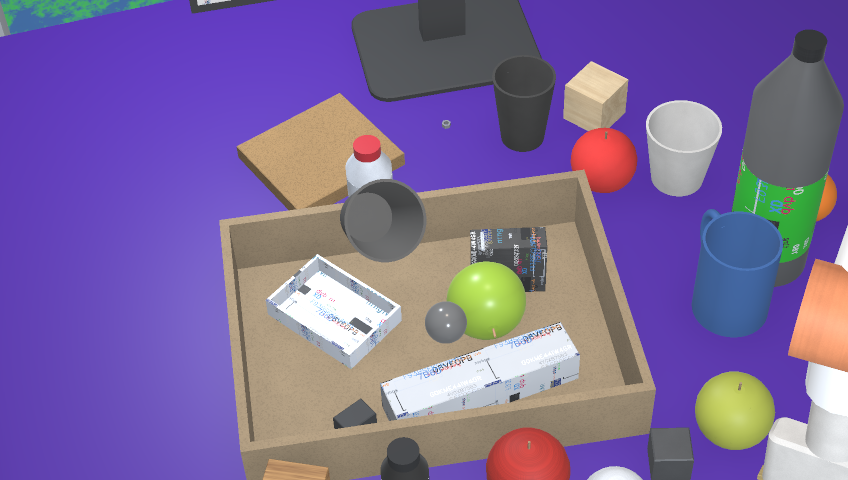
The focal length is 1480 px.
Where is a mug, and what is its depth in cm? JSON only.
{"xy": [730, 288], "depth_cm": 149.4}
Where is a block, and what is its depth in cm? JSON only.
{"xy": [355, 416], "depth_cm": 146.7}
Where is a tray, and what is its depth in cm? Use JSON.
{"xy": [334, 311], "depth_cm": 158.3}
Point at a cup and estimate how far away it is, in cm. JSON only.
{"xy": [384, 220], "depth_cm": 158.8}
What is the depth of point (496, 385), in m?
1.468
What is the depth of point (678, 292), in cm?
159.3
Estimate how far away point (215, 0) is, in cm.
173.6
